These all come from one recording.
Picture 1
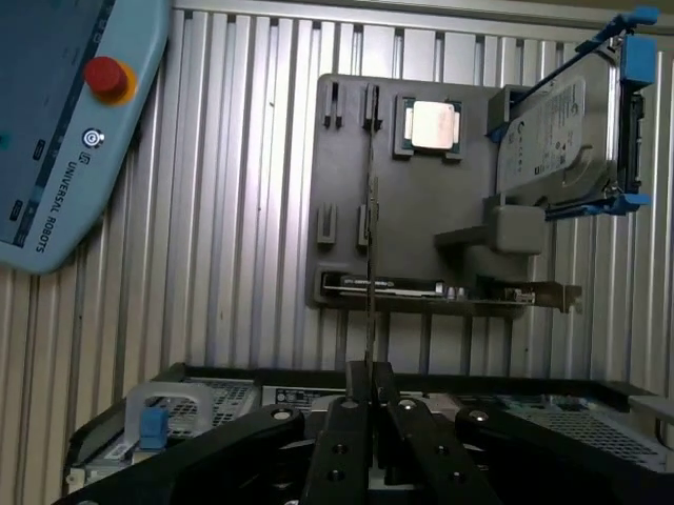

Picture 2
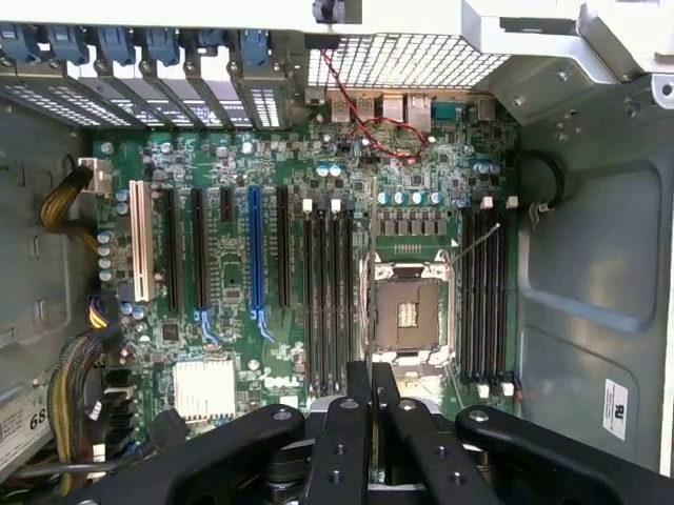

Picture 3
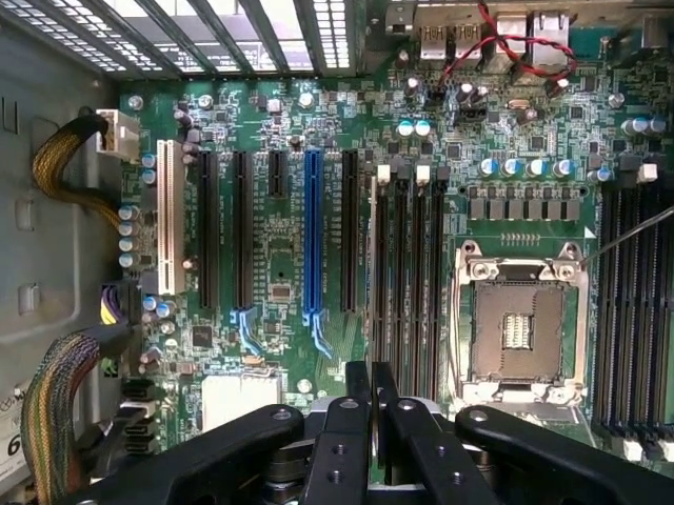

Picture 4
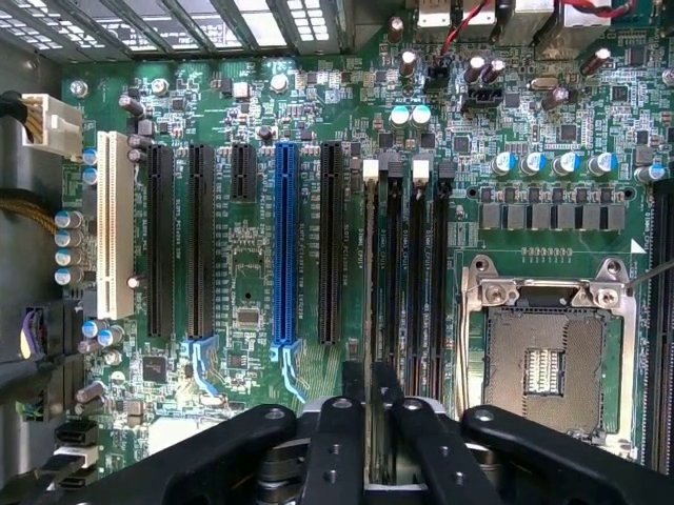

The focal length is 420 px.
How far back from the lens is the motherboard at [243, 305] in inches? approximately 7.8 inches
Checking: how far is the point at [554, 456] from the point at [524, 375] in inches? approximately 4.2 inches
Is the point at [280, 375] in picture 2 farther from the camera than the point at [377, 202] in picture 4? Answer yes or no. yes
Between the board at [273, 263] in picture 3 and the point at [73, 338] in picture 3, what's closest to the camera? the point at [73, 338] in picture 3
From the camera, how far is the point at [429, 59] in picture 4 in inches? approximately 7.3 inches
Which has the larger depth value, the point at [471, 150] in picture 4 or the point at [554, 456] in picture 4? the point at [471, 150] in picture 4
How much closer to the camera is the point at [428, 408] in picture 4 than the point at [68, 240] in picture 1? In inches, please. 9.1 inches
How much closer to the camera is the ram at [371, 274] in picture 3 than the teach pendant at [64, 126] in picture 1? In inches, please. 4.4 inches
